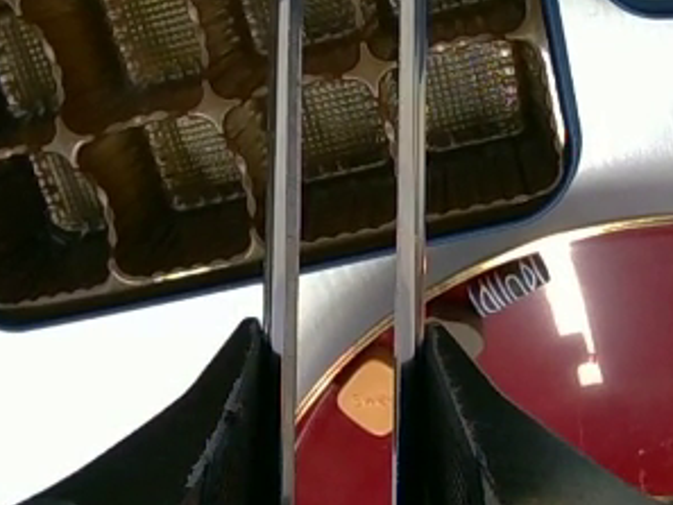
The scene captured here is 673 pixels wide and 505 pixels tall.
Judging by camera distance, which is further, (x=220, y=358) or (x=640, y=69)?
(x=640, y=69)

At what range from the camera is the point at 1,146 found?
25.8cm

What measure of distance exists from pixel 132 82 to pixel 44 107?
3.4 cm

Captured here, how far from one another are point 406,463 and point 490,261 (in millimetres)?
152

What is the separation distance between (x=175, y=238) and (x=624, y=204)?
143 millimetres

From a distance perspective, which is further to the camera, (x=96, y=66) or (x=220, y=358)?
(x=96, y=66)

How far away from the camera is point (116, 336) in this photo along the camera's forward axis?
0.32 metres

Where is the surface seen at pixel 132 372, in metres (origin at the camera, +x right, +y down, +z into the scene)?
(-0.074, 0.044, 0.329)

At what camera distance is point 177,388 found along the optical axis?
32.9cm

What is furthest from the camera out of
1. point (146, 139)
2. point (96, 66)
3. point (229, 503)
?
point (146, 139)

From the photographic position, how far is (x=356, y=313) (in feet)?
1.01

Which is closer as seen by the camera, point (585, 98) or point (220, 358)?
point (220, 358)

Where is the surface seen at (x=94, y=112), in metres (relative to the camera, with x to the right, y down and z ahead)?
(-0.067, -0.039, 0.249)

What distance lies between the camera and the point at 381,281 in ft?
1.00

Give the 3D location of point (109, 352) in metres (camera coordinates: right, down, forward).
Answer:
(-0.082, 0.036, 0.327)

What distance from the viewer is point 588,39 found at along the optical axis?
0.27 meters

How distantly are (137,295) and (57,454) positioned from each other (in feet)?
0.41

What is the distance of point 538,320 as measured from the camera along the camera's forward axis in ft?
0.98

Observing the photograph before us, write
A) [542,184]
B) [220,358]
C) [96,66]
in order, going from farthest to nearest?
[96,66], [542,184], [220,358]

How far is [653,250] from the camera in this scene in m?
0.28

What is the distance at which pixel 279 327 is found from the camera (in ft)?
0.44

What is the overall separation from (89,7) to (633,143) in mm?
170

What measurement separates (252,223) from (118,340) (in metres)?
0.10
